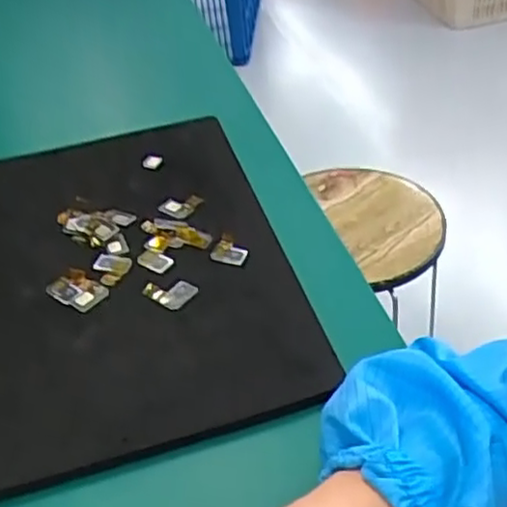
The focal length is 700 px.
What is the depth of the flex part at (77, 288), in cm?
50.6
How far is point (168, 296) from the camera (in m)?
0.506
